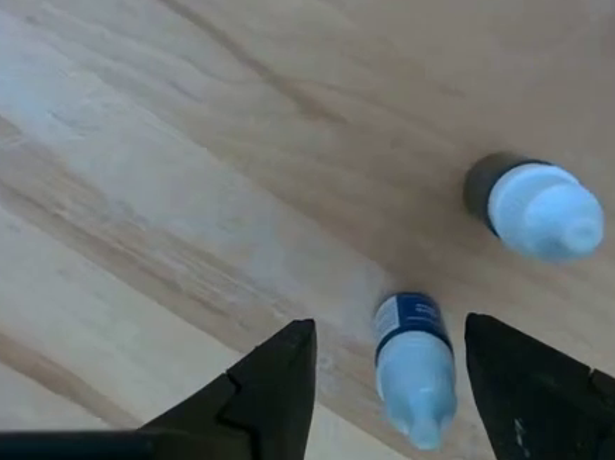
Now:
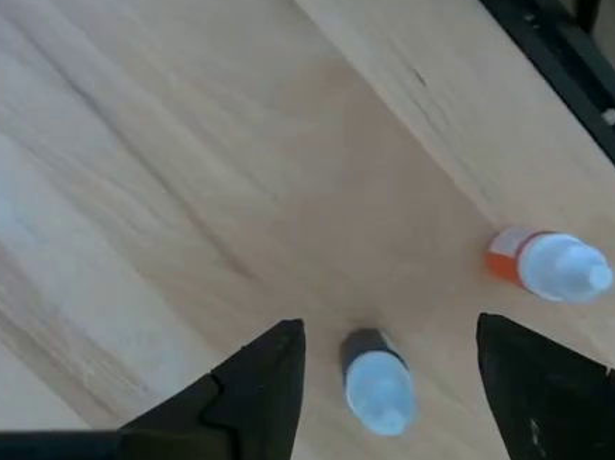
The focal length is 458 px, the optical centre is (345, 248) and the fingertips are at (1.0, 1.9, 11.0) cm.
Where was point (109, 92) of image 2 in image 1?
out of view
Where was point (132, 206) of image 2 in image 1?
[173, 63]
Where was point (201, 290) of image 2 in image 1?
[280, 151]
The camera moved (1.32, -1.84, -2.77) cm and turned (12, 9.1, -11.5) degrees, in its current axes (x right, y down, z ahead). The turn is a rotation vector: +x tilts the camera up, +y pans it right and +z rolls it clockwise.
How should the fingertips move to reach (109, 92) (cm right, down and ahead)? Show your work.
In image 1: out of view, so can't triangulate
Depth by eye: about 13.7 cm
Right of the camera = (x - centre x) * depth / focal length = (109 - 345) * 13.7 / 458 = -7.1 cm
Down from the camera = (y - centre y) * depth / focal length = (92 - 248) * 13.7 / 458 = -4.7 cm
Offset = (right, down, depth) - fingertips = (-7.1, -4.7, 13.7) - (1.0, 1.9, 11.0) = (-8.1, -6.6, 2.7) cm
Between the fingers? no
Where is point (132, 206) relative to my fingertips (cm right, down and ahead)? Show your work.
In image 1: (173, 63)
Lens distortion: small
Corrected for the turn = (173, 63) rotated by (-12, -9.1, 11.5) degrees = (132, 121)
Shift in y = 121 - 206 = -85 px
Pixels from centre = 121 - 248 = -127 px
Depth = (focal length * move down - pixels from centre * move ahead) / shift = (458 * (-1.84) - (-127) * (-2.77)) / (-85) = (-842.72 - 351.79) / (-85) = -1194.51 / (-85) = 14.1 cm
Right of the camera = (x - centre x) * depth / focal length = (132 - 345) * 14.1 / 458 = -6.6 cm
Down from the camera = (y - centre y) * depth / focal length = (206 - 248) * 14.1 / 458 = -1.3 cm
Offset = (right, down, depth) - fingertips = (-6.6, -1.3, 14.1) - (1.0, 1.9, 11.0) = (-7.6, -3.2, 3.1) cm
Between the fingers? no
